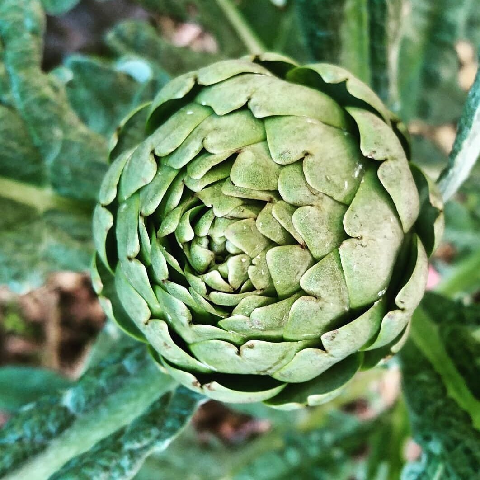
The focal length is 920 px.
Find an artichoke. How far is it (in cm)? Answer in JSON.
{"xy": [265, 231], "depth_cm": 25.8}
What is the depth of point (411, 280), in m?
0.250
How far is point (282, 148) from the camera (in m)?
0.256
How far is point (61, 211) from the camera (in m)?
0.340
